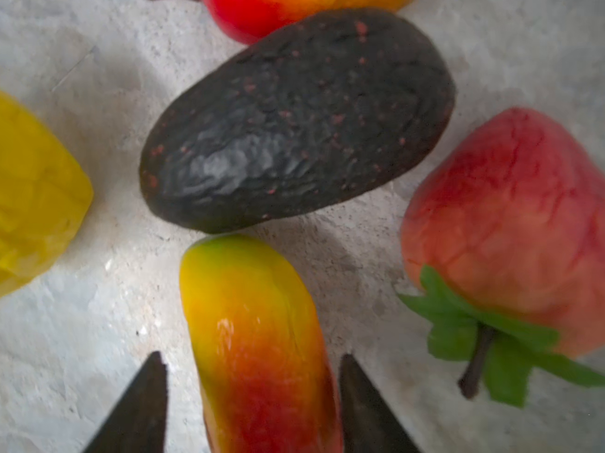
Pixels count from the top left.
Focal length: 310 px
<question>Estimate the actual length of the dark oval fruit at pixel (324, 110).</question>
<answer>My estimate is 93 mm.</answer>
<question>The dark oval fruit at pixel (324, 110) width?</question>
<answer>I'd estimate 47 mm.</answer>
<question>What distance separates the dark oval fruit at pixel (324, 110) from the marble at pixel (569, 10)?</question>
<answer>roughly 112 mm</answer>
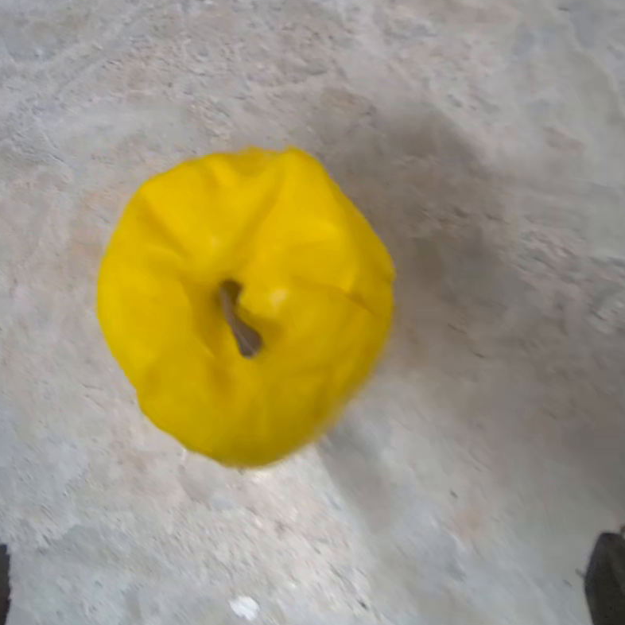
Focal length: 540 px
<question>The lumpy yellow plastic fruit at pixel (246, 218) width?</question>
<answer>I'd estimate 59 mm.</answer>
